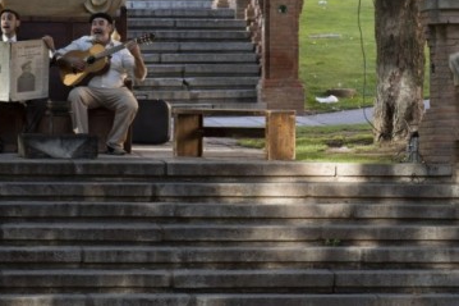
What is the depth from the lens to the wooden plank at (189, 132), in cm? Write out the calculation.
Edge pixels: (188, 112), (187, 157)
Physical size across the line of sight ≈ 39.5 cm
Apparent size = √((188 - 187)² + (157 - 112)²) = 45 px
Focal length ≈ 1830 px
Distance = focal length × physical size / apparent size = 1830 × 39.5 / 45 = 1606.3 cm
